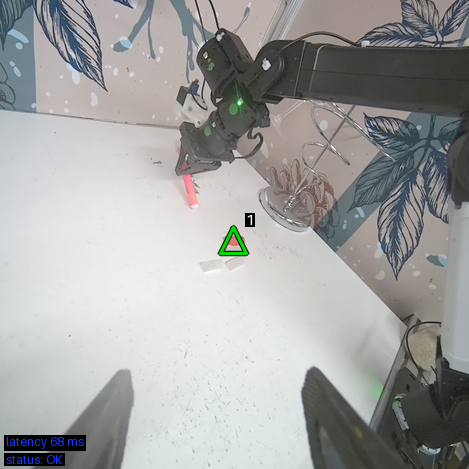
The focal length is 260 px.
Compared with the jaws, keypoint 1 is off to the right.
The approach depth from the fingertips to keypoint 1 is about 36.7 cm.
